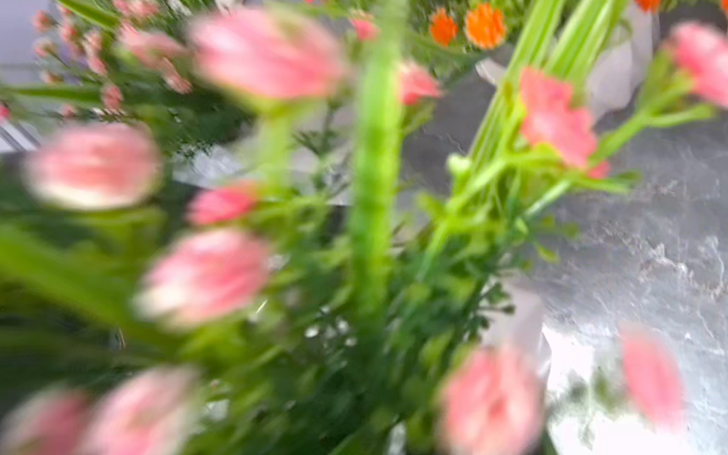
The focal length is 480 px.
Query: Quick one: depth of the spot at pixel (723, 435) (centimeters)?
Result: The depth is 20.9 cm.
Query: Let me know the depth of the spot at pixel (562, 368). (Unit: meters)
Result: Estimated at 0.255 m.
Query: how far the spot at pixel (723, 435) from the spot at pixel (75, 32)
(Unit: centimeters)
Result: That's roughly 35.2 cm.
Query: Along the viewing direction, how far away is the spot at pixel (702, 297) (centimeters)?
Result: It's 21.2 cm away.
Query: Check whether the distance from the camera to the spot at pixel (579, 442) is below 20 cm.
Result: No
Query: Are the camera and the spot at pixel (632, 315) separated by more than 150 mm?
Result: Yes
